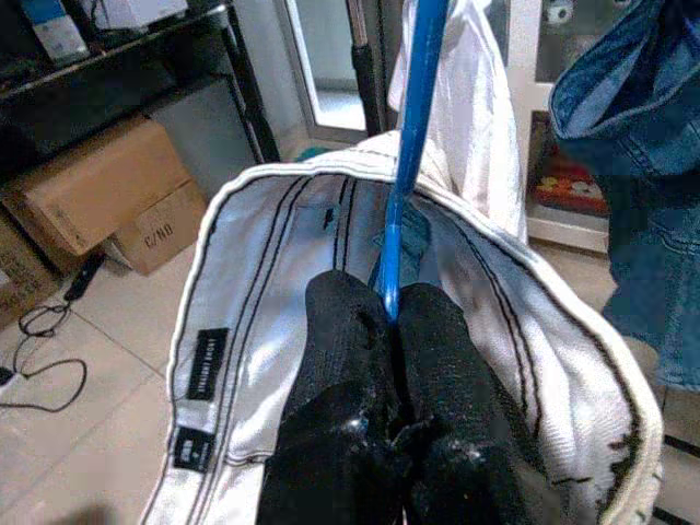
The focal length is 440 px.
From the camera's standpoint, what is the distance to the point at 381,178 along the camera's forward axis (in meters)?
0.105

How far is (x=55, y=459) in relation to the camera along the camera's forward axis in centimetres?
96.4

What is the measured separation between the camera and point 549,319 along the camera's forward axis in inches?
3.57

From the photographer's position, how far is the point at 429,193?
10.0cm

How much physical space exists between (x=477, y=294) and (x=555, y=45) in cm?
97.2

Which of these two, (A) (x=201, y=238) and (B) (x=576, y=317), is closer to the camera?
(B) (x=576, y=317)

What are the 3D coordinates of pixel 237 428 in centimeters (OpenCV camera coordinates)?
(-3.9, 6.0, 15.3)

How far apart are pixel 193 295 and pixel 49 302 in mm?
1531

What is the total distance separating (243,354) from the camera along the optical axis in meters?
0.149

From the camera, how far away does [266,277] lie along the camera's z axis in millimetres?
141

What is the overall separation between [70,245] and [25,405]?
419 mm

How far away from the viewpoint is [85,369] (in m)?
1.139

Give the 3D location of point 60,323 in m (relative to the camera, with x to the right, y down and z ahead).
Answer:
(-0.862, 0.199, 1.299)

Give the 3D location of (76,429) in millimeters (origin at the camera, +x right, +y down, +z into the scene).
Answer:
(-634, 400, 1008)

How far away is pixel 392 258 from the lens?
0.092 meters

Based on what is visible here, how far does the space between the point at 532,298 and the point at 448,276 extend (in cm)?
3.6

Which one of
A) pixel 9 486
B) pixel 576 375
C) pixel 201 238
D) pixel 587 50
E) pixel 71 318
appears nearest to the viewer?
pixel 576 375

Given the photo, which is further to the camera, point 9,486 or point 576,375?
point 9,486

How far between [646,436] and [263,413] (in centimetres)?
11.5

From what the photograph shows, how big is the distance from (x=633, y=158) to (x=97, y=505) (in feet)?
3.537

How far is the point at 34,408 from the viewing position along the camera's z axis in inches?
42.42

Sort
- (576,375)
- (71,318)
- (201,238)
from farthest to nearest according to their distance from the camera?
1. (71,318)
2. (201,238)
3. (576,375)

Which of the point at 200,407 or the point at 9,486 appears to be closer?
the point at 200,407
